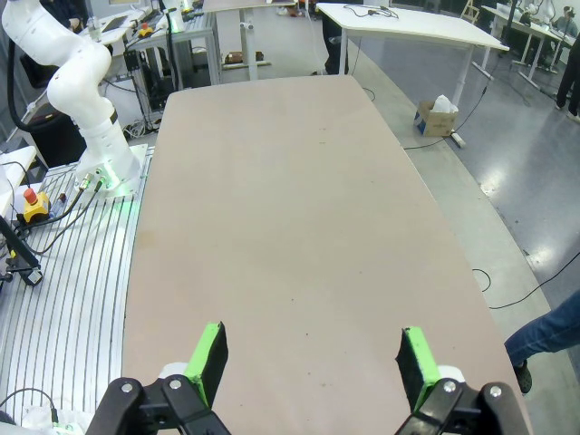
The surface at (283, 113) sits 84.1 cm from the camera.
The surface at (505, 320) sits 139.2 cm from the camera.
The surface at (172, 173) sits 69.8 cm from the camera.
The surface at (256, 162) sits 71.1 cm from the camera.
